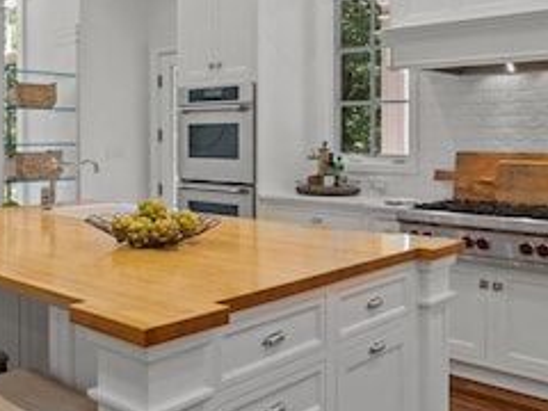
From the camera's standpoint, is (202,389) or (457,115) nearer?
(202,389)

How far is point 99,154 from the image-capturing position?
19.9ft

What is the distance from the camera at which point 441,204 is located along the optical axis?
4.07 meters

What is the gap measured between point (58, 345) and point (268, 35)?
3207 millimetres

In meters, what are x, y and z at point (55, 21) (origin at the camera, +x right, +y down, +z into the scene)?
(-1.98, -1.67, 6.00)

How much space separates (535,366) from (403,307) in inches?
61.4

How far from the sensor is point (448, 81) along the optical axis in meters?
4.45

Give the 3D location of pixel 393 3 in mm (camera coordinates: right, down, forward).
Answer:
(684, -1189, 4088)

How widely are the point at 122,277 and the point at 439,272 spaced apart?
118 cm

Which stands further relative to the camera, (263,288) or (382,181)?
(382,181)

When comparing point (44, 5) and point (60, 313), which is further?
point (44, 5)

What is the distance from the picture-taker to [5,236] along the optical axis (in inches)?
99.2

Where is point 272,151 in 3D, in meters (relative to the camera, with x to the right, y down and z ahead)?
(-0.03, -0.38, 4.86)

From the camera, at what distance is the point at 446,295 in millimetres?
2559

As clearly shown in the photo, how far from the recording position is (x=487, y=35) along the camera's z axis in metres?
3.77

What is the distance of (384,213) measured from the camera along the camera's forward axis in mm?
4080

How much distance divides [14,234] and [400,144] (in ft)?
9.68

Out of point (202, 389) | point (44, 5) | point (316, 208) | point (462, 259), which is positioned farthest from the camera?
point (44, 5)

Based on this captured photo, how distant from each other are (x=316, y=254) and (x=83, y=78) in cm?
422

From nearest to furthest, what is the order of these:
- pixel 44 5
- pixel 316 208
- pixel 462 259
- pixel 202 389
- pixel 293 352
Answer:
pixel 202 389 → pixel 293 352 → pixel 462 259 → pixel 316 208 → pixel 44 5

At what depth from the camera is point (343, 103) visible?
510 centimetres

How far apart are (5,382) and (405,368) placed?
1.29 m

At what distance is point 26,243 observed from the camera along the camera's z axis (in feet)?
7.79
